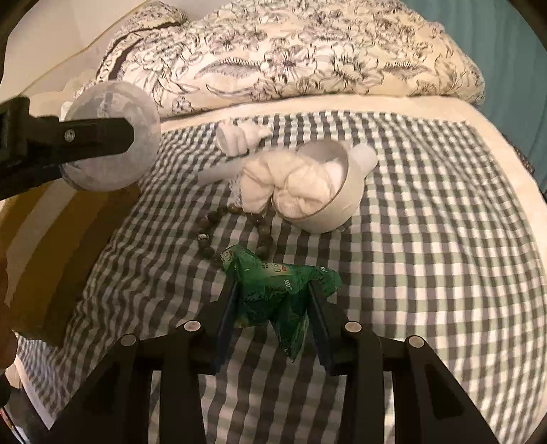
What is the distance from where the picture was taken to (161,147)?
0.355 meters

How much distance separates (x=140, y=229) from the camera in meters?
0.237

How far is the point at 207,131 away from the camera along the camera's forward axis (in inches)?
13.90

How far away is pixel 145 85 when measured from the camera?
0.361m

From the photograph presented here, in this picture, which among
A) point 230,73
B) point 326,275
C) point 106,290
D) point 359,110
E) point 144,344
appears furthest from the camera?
point 230,73

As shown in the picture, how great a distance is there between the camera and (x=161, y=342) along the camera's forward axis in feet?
0.214

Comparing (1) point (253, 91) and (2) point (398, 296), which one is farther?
(1) point (253, 91)

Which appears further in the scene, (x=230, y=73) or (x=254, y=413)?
(x=230, y=73)

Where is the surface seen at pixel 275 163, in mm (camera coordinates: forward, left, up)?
(178, -1, 49)

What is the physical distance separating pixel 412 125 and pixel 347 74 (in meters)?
0.167

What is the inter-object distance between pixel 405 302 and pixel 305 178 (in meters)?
0.124

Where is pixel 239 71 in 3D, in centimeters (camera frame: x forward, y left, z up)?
(34.5, 6.4, 28.9)

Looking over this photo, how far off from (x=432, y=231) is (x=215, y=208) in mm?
221

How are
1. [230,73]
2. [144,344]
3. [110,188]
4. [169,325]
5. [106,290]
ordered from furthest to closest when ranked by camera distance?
[230,73] > [106,290] > [169,325] > [110,188] > [144,344]

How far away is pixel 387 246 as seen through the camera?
0.168m

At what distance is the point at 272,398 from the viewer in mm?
111

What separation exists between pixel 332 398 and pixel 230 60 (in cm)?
50.5

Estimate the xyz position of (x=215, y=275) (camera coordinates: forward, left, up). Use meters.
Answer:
(0.181, 0.050, -0.046)

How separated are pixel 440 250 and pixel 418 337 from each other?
0.419ft

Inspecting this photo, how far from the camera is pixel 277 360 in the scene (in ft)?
0.423

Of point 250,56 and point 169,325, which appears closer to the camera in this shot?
point 169,325

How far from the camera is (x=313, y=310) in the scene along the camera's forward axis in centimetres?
9.0

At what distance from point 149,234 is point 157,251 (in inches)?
1.31
